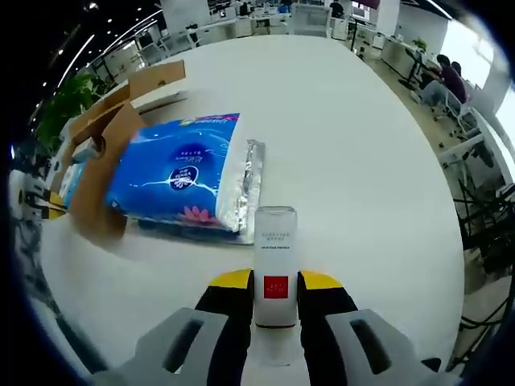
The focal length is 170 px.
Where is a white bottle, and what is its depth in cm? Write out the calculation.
Position in the image: (275, 262)
Opposite edges: (253, 266), (297, 266)
Apparent size = 297 - 253 = 44 px
Actual size: about 2.7 cm
Depth = focal length * actual size / apparent size = 170 * 2.7 / 44 = 10.4 cm
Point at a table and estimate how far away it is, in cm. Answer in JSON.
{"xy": [354, 153], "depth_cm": 19.3}
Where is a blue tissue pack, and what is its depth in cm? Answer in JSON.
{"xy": [179, 178], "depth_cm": 10.4}
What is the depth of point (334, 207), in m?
0.165
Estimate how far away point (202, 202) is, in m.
0.100
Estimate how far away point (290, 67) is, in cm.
31.3
